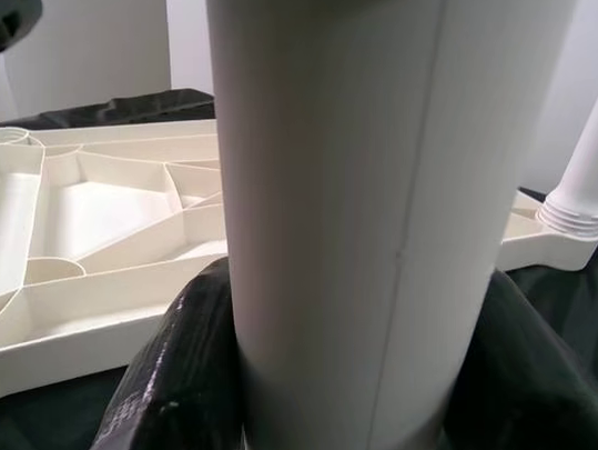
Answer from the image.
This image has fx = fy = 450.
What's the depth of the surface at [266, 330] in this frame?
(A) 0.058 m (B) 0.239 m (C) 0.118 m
A
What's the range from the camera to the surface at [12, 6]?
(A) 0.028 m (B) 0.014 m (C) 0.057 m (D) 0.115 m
D
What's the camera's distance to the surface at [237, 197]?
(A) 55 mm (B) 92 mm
A
